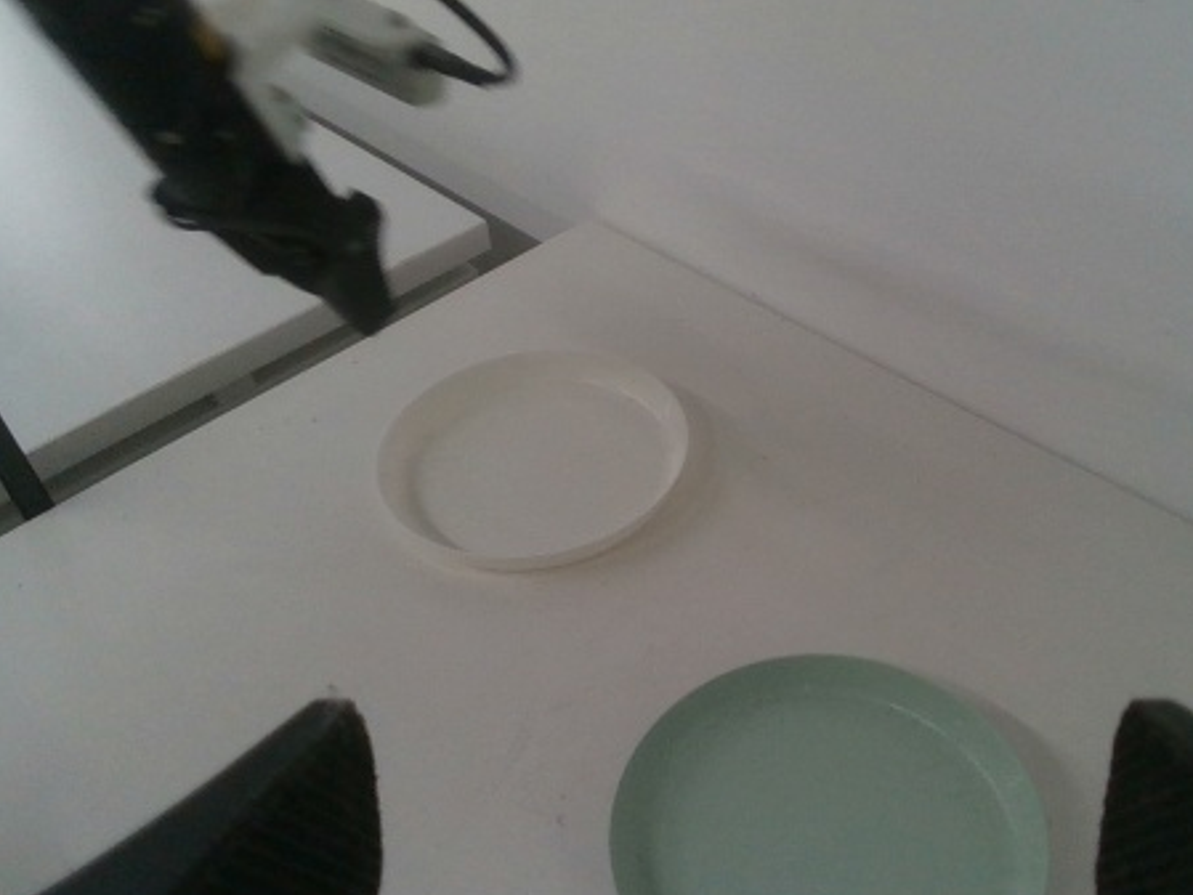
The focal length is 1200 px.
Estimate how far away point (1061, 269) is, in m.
0.623
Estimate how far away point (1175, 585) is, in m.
0.618
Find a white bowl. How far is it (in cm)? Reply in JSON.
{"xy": [535, 460], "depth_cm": 71.5}
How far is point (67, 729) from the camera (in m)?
0.599
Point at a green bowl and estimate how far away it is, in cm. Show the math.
Location: (832, 808)
Edge pixels: (615, 803), (1042, 803)
Size in the image = 1042 - 615 = 427 px
Real size ≈ 18.5 cm
Depth = focal length * real size / size in the image = 1200 * 18.5 / 427 = 52.0 cm
